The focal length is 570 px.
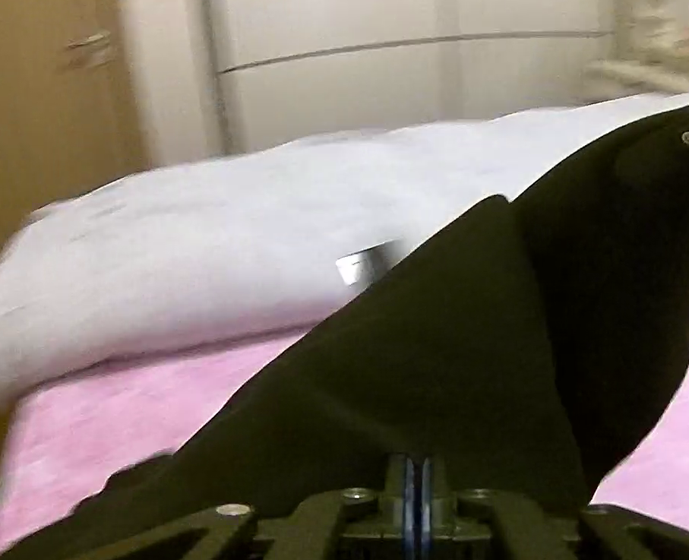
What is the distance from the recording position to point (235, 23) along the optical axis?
1.930 metres

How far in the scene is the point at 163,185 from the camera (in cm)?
109.6

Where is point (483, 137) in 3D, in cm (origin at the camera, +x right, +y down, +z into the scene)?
(29.7, -31.8, 119.3)

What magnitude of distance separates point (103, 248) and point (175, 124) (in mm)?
1262

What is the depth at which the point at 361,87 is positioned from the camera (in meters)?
2.166

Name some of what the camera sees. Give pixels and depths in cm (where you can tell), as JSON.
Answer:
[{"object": "folded white duvet", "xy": [191, 270], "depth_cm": 83.6}, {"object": "black garment", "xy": [509, 331]}]

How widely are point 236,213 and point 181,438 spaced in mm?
414

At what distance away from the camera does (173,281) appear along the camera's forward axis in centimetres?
82.3

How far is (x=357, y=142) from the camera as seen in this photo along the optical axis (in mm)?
1214

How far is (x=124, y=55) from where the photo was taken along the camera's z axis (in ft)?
6.133

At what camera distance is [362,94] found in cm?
217.9

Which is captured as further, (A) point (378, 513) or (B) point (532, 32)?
(B) point (532, 32)

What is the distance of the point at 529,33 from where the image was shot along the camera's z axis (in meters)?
2.162

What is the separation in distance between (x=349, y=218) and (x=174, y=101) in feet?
4.477

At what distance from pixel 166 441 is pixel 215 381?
0.408 feet

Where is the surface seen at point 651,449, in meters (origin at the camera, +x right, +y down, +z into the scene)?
(0.343, 0.188, 0.550)

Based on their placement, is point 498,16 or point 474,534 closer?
point 474,534

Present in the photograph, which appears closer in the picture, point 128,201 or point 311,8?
point 128,201
